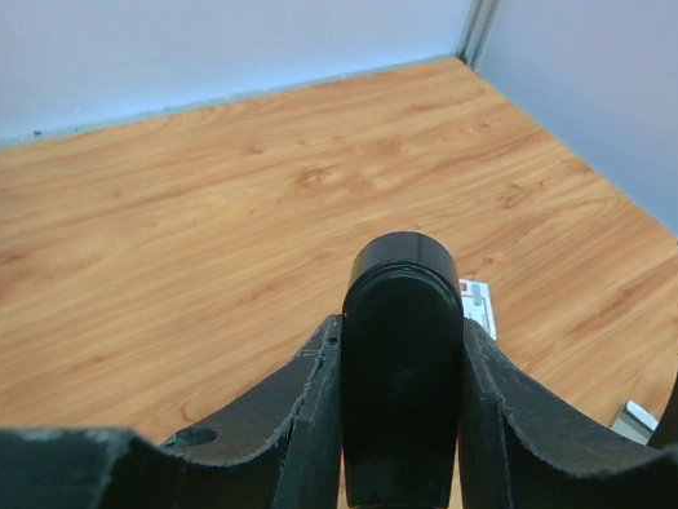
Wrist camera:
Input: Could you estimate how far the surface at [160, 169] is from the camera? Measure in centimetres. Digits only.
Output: 58.5
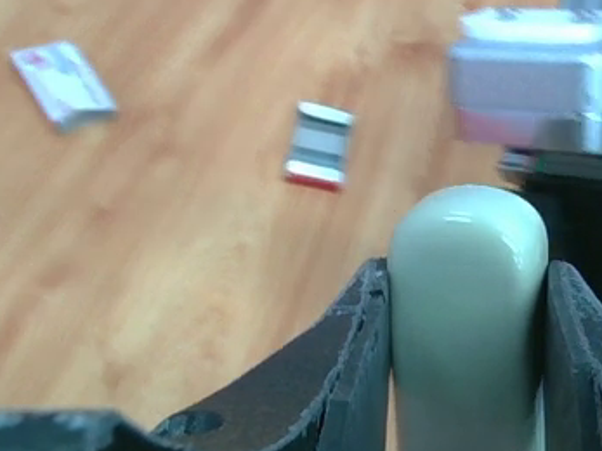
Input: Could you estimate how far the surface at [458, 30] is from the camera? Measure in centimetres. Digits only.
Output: 65.9
